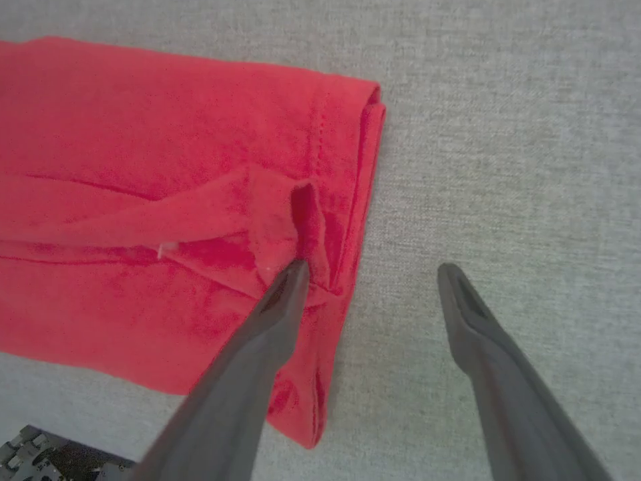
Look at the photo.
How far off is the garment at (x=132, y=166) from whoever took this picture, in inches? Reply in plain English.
From the lens, the garment at (x=132, y=166) is about 5.1 in away.

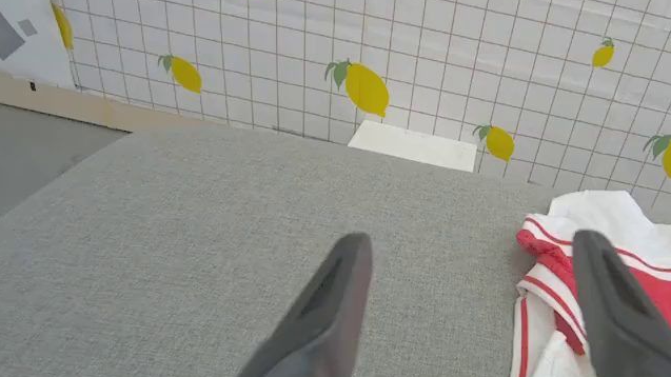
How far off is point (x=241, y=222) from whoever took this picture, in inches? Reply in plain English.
From the lens, point (x=241, y=222) is about 14.1 in away.

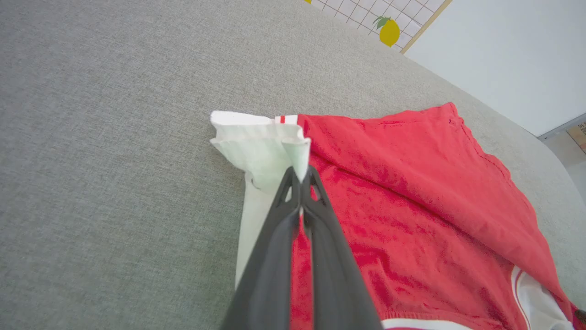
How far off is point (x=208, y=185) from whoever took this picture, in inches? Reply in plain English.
From the lens, point (x=208, y=185) is about 6.3 in away.

